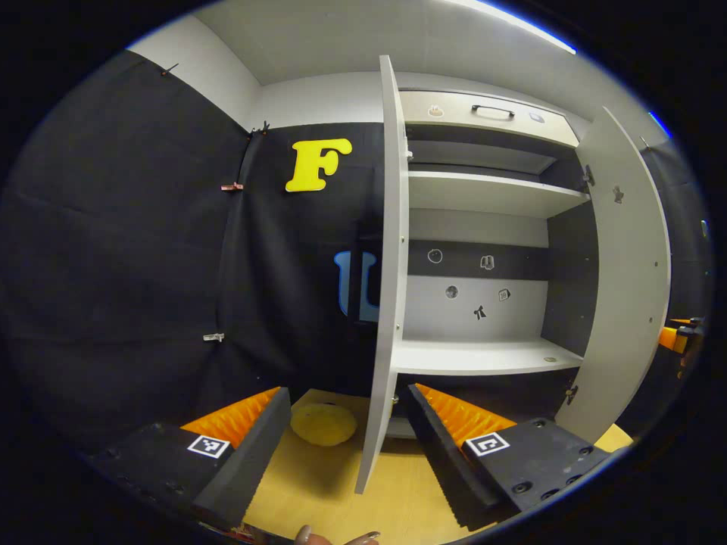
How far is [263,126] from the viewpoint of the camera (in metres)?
0.99

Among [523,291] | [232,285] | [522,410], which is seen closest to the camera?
[522,410]

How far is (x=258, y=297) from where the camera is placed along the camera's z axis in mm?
930

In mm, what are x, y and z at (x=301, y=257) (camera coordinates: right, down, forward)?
(-251, -68, 951)

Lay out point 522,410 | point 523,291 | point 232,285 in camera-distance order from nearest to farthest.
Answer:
point 522,410 < point 523,291 < point 232,285

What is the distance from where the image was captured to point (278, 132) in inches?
37.91

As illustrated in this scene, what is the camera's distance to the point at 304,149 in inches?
37.77

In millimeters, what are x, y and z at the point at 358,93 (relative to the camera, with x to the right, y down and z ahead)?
(-2, -1113, 980)

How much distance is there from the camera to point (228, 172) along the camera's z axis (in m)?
0.82

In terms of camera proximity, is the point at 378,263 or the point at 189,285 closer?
the point at 189,285

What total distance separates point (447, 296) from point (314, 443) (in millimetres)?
633

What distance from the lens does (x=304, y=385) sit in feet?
3.15

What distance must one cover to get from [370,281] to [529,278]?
0.59 m

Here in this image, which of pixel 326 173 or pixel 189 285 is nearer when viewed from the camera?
pixel 189 285

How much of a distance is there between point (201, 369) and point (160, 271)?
0.44 meters

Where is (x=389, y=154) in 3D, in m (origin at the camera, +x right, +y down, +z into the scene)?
(0.029, -0.140, 0.226)

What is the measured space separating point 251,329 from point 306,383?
1.210ft

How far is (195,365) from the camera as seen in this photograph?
0.66 metres

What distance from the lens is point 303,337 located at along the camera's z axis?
3.095ft

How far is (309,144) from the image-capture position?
96.4 cm

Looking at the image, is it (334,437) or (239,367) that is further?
(239,367)

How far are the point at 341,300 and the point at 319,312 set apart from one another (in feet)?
0.35

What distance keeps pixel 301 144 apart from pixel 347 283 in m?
0.76
